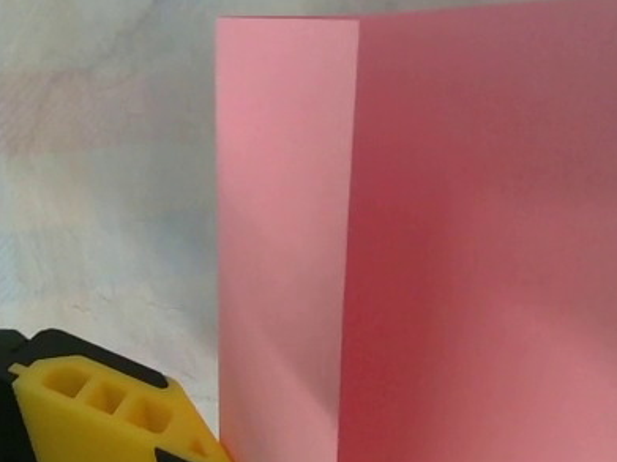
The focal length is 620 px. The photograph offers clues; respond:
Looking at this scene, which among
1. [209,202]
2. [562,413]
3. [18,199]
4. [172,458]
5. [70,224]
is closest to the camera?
[562,413]

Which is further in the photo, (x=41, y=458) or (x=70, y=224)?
(x=70, y=224)

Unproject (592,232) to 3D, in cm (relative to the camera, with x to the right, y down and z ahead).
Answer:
(4.2, 0.0, 9.8)

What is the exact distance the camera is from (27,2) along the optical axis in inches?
12.81

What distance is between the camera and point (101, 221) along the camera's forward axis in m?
0.282

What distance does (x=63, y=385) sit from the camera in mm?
152

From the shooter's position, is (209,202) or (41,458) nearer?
(41,458)

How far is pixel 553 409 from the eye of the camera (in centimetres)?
11.7

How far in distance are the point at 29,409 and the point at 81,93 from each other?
178 millimetres

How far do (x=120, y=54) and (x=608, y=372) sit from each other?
208mm

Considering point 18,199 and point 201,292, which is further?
point 18,199

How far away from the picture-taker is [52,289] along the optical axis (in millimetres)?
352

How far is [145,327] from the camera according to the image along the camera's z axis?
25.8cm

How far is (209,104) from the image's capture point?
0.655ft

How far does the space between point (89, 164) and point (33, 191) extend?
9.6 cm

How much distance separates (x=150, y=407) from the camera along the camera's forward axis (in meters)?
0.151

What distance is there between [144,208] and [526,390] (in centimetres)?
17.0

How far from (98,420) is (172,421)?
18 mm

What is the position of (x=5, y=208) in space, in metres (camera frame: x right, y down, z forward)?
(-0.212, -0.016, 0.415)

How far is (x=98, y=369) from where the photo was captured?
15.5cm

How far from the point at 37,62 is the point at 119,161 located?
11.1cm

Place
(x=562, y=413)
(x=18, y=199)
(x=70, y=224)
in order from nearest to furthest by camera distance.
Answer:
(x=562, y=413) < (x=70, y=224) < (x=18, y=199)

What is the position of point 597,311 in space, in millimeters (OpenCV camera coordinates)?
(48, 14, 109)
